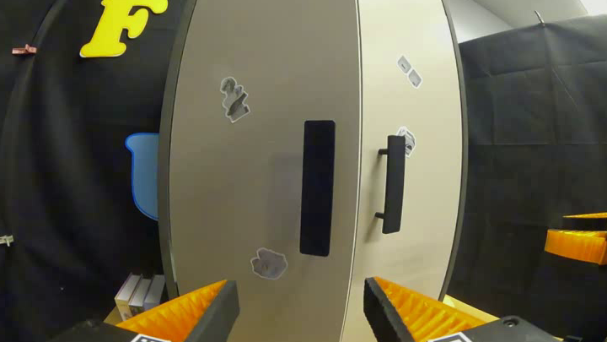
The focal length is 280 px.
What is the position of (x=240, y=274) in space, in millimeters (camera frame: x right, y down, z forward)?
(-84, 160, 334)

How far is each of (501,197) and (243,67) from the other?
4.121 feet

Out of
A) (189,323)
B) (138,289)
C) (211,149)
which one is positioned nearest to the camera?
(189,323)

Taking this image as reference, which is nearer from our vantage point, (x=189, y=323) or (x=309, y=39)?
(x=189, y=323)

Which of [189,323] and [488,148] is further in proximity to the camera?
[488,148]

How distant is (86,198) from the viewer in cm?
66.8

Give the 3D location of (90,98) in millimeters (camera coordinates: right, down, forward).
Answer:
(-695, -254, 647)

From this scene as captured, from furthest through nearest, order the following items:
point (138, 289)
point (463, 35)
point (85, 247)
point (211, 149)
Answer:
1. point (463, 35)
2. point (85, 247)
3. point (138, 289)
4. point (211, 149)

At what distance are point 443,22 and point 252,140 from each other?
1.544 feet

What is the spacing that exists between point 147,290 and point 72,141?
58.6 cm

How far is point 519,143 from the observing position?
933mm

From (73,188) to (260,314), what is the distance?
2.518 feet

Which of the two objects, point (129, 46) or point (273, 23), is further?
point (129, 46)

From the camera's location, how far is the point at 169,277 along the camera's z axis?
0.370 m

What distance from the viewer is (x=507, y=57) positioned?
91.3 centimetres

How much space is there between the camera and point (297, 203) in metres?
0.306

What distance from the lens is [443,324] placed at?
86 mm

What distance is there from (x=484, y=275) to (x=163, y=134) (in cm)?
146.0

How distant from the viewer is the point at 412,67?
1.166 ft

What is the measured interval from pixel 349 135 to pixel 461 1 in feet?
7.525

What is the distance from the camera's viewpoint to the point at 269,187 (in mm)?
315

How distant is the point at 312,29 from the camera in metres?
0.288

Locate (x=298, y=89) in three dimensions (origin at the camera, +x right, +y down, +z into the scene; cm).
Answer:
(-0.5, -10.6, 29.8)
